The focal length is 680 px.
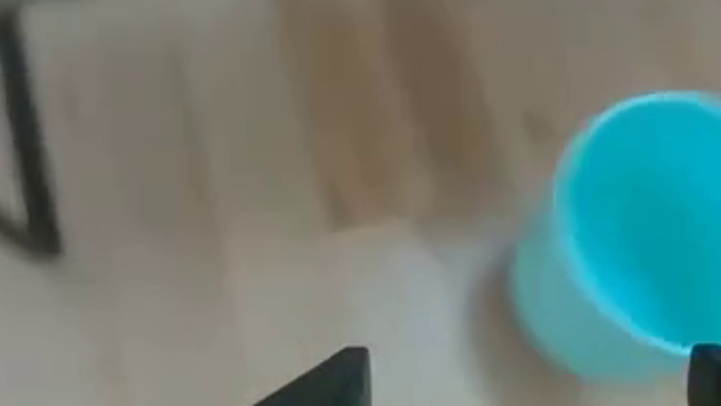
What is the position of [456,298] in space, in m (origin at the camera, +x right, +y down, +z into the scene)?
(0.041, 0.040, 0.281)

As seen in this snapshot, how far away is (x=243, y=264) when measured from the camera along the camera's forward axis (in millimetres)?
288

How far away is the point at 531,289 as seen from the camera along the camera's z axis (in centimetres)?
24.5

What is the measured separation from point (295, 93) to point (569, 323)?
0.539ft

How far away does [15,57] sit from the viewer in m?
0.32

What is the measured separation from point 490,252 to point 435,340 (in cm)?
4.5

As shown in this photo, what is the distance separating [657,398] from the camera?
0.861ft

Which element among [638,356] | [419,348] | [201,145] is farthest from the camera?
[201,145]

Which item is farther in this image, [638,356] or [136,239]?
[136,239]

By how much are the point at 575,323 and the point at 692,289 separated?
76 millimetres

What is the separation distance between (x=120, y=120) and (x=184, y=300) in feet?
0.28

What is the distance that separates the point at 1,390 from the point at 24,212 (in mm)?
70

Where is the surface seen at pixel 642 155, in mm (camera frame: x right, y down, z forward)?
(101, -17, 234)

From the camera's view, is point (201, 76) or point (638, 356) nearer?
point (638, 356)

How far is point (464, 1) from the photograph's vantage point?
0.34 m

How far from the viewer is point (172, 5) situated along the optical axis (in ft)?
1.09

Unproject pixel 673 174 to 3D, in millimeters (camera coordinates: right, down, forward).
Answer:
(115, -11, 236)

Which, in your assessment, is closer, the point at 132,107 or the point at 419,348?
the point at 419,348

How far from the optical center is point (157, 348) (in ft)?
0.90

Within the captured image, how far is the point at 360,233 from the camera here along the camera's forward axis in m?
0.29

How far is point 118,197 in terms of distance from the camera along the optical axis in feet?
0.98

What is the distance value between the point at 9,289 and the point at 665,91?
0.979ft

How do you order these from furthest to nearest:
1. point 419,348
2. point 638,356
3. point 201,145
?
point 201,145
point 419,348
point 638,356
